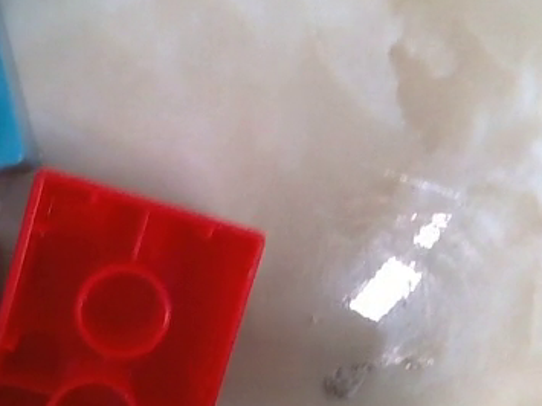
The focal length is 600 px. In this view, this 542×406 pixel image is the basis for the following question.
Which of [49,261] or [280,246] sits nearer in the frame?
[49,261]

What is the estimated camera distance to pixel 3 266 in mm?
95

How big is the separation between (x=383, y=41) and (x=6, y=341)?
81 mm

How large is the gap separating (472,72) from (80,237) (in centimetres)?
7.8

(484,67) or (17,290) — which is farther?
(484,67)

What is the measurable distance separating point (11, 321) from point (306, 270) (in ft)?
0.175

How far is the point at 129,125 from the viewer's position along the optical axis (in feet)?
0.330

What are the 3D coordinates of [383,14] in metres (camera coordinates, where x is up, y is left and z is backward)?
(0.033, -0.019, -0.112)

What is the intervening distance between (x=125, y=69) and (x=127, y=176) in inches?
0.70

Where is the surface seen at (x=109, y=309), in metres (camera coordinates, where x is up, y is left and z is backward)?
(-0.015, 0.022, -0.080)

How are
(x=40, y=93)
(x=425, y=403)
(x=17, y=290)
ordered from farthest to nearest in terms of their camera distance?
1. (x=425, y=403)
2. (x=40, y=93)
3. (x=17, y=290)

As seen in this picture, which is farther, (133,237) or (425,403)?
(425,403)

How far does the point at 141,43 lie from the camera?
0.331ft

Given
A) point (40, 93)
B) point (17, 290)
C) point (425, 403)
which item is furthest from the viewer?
point (425, 403)

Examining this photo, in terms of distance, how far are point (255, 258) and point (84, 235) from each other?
0.077ft

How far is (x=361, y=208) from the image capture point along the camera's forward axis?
11.2 cm

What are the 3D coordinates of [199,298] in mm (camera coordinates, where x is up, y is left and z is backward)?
(-13, 10, -82)

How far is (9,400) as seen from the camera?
76 mm

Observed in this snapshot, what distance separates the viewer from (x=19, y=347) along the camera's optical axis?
76mm

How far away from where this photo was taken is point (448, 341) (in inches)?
4.63

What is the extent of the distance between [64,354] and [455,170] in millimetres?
78

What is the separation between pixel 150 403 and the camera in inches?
3.20

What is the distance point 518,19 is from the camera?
119 millimetres
